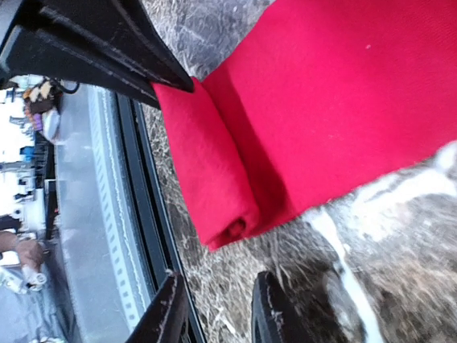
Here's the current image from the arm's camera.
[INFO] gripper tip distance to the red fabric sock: 7.1 cm
